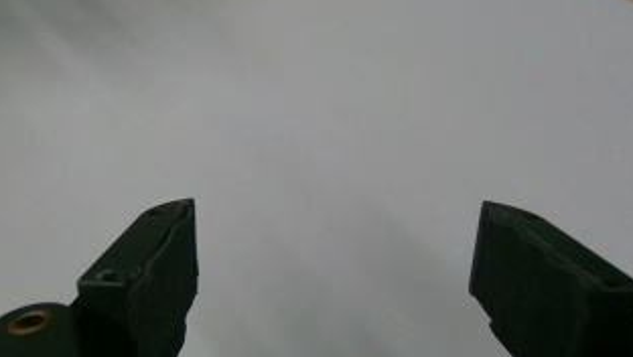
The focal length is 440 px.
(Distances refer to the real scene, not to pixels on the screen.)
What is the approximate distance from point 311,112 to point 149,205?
10.7 centimetres

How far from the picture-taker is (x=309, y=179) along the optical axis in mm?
235

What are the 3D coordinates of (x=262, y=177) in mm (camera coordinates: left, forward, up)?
(29, 236, 0)

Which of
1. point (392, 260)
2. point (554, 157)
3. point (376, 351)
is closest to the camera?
point (376, 351)

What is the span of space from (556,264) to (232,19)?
294 mm

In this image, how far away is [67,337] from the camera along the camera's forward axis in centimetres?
6.2

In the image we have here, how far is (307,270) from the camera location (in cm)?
20.4

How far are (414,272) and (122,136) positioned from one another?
0.587 feet

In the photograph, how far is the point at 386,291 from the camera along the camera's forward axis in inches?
7.82

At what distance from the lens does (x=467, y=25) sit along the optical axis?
12.45 inches

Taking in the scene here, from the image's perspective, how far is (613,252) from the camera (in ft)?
0.693

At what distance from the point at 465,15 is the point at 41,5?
0.318 m

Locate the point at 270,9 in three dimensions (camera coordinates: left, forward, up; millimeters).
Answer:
(34, 329, 125)

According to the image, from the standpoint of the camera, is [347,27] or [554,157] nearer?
[554,157]

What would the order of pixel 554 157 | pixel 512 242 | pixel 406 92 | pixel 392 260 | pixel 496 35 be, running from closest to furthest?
pixel 512 242
pixel 392 260
pixel 554 157
pixel 406 92
pixel 496 35

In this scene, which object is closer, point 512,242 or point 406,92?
point 512,242

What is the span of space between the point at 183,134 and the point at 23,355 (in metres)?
0.205

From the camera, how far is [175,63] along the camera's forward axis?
291 mm

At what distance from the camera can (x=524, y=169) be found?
241 millimetres

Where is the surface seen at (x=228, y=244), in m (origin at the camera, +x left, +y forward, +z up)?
(0.043, 0.212, -0.032)

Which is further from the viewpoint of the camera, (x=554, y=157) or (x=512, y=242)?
(x=554, y=157)

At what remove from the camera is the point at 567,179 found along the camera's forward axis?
237 millimetres

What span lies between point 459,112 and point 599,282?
0.205 meters
